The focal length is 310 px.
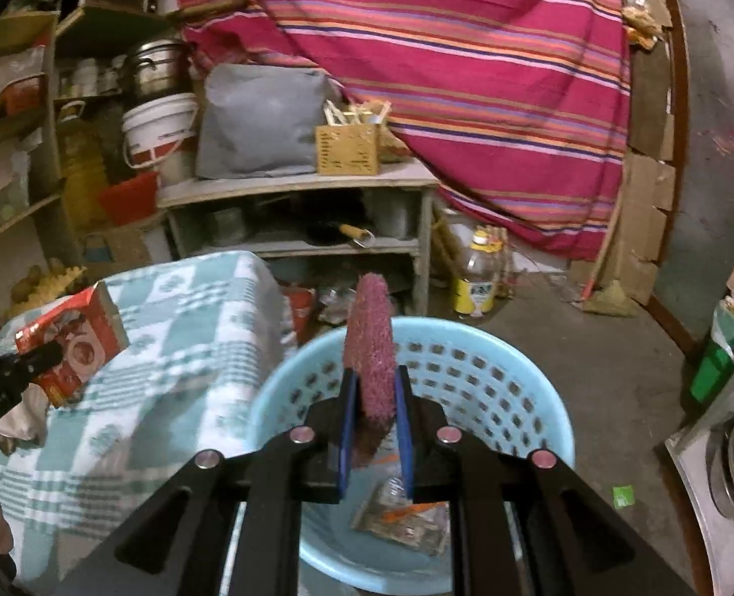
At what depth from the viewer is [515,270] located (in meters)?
1.34

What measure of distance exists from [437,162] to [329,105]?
1.492 feet

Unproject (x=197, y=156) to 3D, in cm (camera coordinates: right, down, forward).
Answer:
(-57.8, -47.9, 86.9)

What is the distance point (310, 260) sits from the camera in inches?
41.60

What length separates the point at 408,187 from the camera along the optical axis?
27.77 inches

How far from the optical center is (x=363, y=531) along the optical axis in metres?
0.31

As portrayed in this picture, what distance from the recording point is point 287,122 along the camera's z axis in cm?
70.3

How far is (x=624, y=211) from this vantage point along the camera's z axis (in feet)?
3.37

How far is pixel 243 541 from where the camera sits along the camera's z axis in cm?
4.0

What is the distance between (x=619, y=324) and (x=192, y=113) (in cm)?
188.3

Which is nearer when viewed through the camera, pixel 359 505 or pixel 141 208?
pixel 359 505

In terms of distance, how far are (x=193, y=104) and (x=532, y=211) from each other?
134.7 cm

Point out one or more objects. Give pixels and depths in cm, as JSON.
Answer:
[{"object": "striped curtain", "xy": [473, 63], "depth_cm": 79.9}, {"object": "blue basket", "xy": [539, 392], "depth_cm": 23.3}, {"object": "concrete floor", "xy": [611, 361], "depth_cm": 86.9}]

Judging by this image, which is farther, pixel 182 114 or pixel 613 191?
pixel 613 191

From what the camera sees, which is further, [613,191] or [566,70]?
[613,191]

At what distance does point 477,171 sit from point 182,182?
105.9cm

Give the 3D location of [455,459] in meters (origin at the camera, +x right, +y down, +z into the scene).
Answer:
(0.022, 0.040, 0.069)

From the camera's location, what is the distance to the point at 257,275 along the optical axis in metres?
0.47
